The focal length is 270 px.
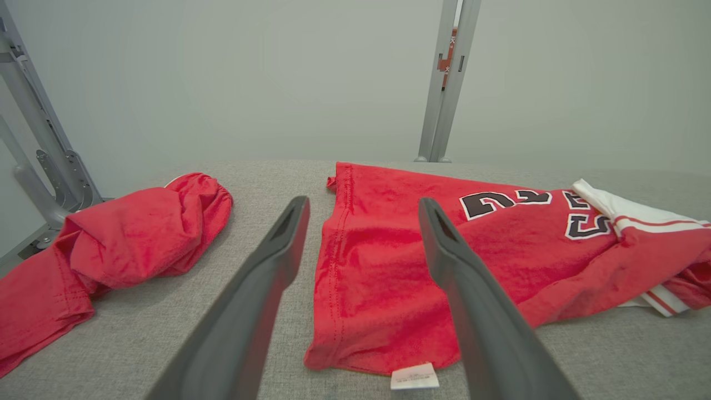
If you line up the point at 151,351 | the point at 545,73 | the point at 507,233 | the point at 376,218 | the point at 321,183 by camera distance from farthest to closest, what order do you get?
1. the point at 545,73
2. the point at 321,183
3. the point at 376,218
4. the point at 507,233
5. the point at 151,351

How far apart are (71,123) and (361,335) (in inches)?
38.04

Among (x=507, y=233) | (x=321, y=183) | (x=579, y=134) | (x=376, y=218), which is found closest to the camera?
(x=507, y=233)

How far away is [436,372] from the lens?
0.576 ft

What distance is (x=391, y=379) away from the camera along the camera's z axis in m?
0.16

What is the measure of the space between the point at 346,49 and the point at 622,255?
1.962 ft

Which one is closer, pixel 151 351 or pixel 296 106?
pixel 151 351

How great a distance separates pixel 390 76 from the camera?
2.105ft

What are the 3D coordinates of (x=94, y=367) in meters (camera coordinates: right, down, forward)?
(-0.175, 0.119, 0.171)

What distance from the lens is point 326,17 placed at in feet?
1.89

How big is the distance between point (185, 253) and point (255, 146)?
0.56 meters

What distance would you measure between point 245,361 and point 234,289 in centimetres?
1.6

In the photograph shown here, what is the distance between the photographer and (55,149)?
0.72m

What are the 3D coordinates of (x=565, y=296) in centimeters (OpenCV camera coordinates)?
(14.5, 7.2, 18.1)

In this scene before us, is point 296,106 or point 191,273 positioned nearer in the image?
point 191,273

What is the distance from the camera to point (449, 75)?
0.64 m

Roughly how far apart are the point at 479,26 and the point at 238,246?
2.149ft

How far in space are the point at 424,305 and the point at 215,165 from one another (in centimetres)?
36.7

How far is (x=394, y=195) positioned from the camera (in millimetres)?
300

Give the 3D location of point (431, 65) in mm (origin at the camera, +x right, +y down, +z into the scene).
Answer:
(181, -295, 630)

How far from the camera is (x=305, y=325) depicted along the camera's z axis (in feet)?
0.65

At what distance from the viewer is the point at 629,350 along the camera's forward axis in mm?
186

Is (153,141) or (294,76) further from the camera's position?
(153,141)
